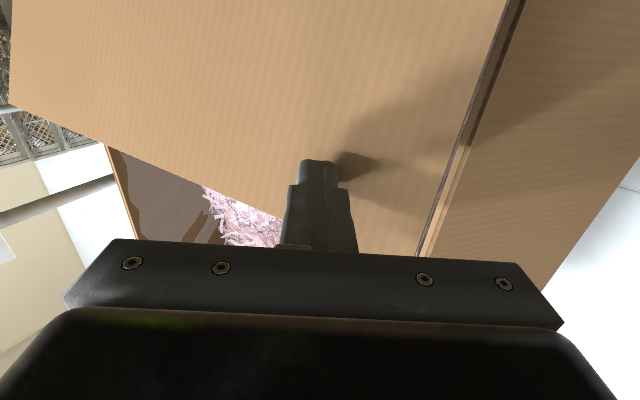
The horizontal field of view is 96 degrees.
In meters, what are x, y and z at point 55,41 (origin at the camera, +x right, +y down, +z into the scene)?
(-0.261, -0.156, 0.286)

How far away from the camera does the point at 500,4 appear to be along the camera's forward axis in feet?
0.430

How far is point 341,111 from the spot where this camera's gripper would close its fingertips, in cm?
4.0

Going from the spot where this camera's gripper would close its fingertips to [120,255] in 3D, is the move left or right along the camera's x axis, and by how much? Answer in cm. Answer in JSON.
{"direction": "left", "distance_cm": 4.6}

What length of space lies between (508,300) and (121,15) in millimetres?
325

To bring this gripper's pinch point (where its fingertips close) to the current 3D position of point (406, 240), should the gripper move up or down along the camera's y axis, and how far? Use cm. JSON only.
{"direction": "down", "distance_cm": 3.6}

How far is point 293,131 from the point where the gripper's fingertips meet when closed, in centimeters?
3.7

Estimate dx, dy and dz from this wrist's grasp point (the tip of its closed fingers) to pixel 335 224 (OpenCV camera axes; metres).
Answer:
(0.008, 0.023, -0.054)

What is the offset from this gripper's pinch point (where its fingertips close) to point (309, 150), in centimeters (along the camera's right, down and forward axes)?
(-0.4, -1.7, 1.4)

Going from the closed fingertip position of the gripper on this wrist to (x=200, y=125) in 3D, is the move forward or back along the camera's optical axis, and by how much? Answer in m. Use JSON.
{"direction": "forward", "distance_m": 0.050}

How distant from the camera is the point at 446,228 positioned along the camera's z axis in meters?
0.234

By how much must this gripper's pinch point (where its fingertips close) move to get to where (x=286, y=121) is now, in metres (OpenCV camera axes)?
(-0.019, -0.036, 0.019)

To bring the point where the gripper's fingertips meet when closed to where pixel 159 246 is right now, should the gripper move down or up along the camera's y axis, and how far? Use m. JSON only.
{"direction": "down", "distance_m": 0.026}

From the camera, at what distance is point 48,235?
2.506m

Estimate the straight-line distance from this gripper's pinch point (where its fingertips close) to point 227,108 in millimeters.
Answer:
89

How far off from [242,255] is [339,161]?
107 mm

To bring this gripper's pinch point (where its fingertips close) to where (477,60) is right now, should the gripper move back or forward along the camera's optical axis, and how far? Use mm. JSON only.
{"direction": "back", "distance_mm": 27}

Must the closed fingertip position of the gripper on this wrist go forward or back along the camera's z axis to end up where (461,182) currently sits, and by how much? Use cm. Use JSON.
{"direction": "forward", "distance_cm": 4.6}

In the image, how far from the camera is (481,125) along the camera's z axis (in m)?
0.186
